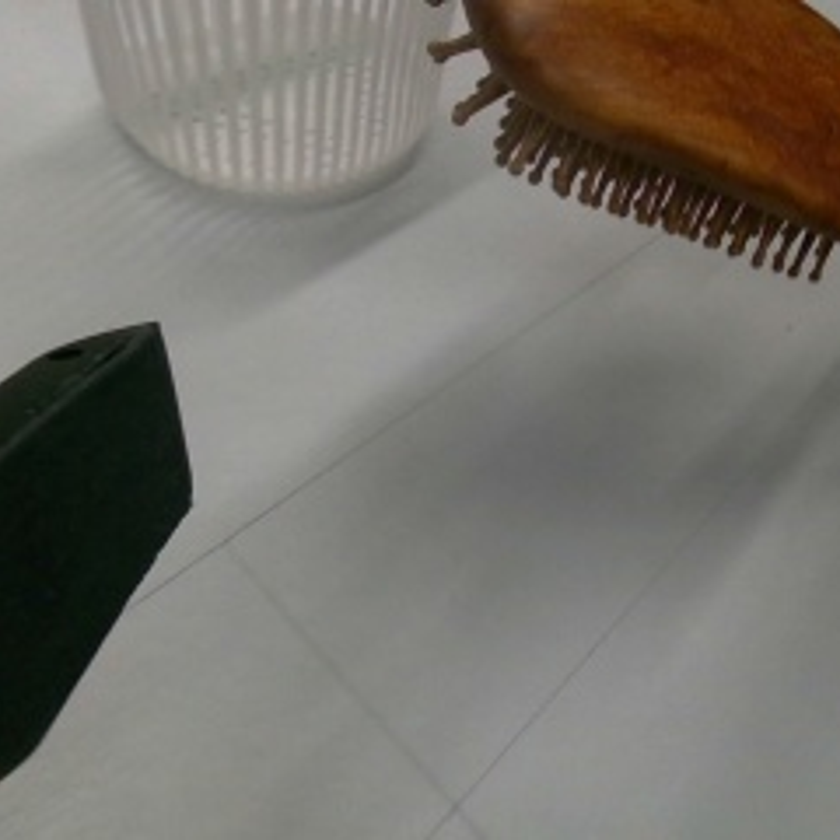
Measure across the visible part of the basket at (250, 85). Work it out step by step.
True span ≈ 11.3 cm
Edge pixels: (106, 99), (435, 99)
Apparent span = 435 - 106 = 329 px
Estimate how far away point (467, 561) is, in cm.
22.5
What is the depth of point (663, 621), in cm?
23.2
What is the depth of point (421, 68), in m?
0.27
